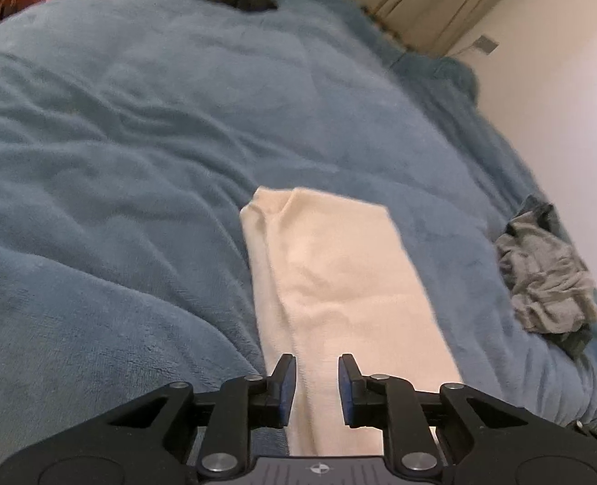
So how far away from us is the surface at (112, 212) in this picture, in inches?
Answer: Measured from the camera, the surface at (112, 212) is 8.8 in away.
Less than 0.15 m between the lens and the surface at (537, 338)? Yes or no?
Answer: no
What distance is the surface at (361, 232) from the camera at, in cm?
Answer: From the lens, the surface at (361, 232) is about 26.7 cm away.
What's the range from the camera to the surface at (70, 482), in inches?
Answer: Looking through the camera, the surface at (70, 482) is about 1.6 in away.
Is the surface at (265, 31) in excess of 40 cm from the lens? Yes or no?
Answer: yes
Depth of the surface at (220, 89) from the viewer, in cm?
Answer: In camera coordinates, the surface at (220, 89) has a depth of 40.0 cm.
